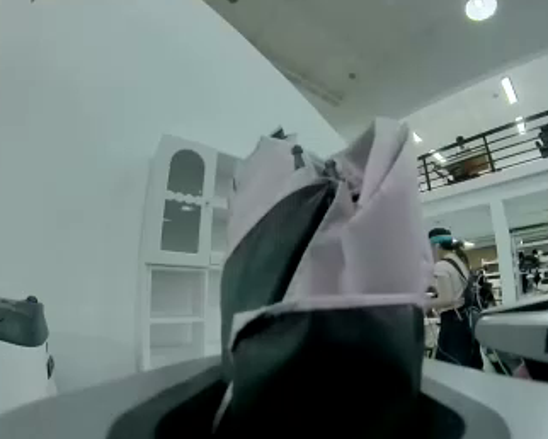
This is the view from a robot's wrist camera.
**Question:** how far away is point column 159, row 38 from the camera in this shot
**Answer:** Around 1.51 meters.

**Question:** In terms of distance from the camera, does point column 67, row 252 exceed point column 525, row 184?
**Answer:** no

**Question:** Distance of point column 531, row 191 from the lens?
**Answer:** It's about 2.62 meters away.

